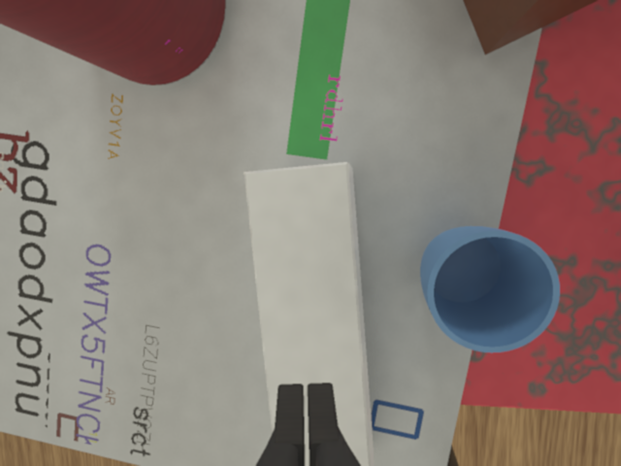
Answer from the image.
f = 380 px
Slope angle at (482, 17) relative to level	90 deg
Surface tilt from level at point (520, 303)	86 deg
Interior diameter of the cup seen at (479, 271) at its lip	41 mm
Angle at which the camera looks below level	79 deg
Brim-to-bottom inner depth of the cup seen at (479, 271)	42 mm
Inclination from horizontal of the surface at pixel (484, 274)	0 deg
